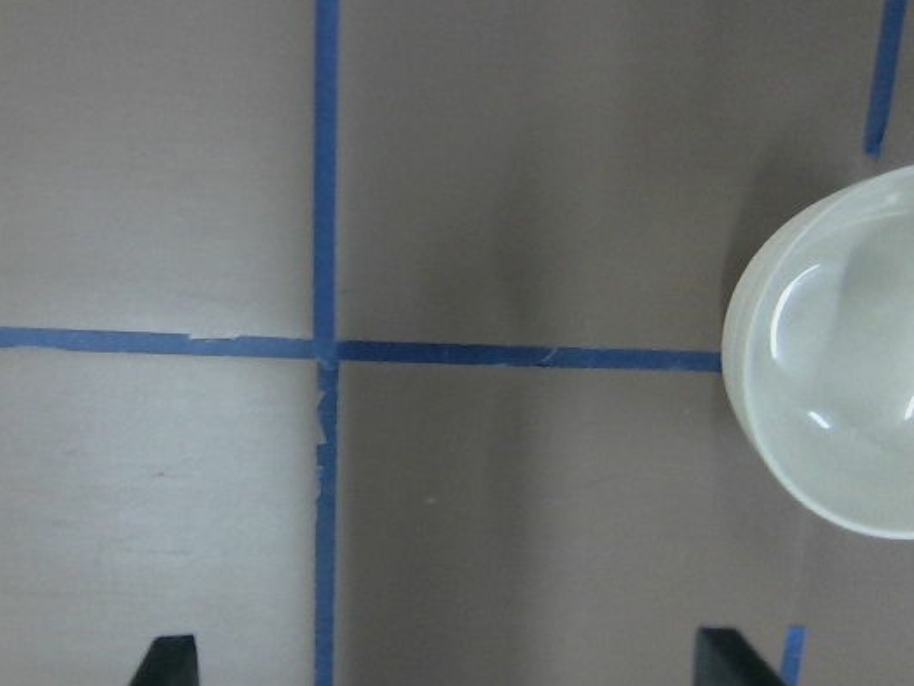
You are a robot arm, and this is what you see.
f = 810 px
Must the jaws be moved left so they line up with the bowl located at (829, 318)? No.
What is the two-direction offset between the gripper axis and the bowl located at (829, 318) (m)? It's 0.229 m right and 0.047 m up.
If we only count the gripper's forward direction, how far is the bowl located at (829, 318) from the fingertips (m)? 0.284 m from the fingertips.
